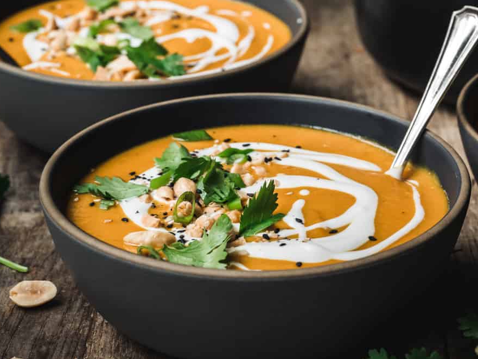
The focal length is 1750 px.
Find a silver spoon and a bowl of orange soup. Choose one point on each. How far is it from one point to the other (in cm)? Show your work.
Silver spoon: at (440, 77), depth ≈ 74.4 cm
Bowl of orange soup: at (253, 225), depth ≈ 67.7 cm
Offset in the image plane ≈ 9.2 cm
Depth offset = 74.4 - 67.7 = 6.7 cm
Total distance = √(offset in the image plane² + depth offset²) = √(9.2² + 6.7²) = 11.4 cm
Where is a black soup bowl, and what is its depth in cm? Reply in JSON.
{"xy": [236, 295], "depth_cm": 62.4}
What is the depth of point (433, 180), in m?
0.721
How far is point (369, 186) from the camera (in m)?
0.717
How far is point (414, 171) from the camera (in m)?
0.729
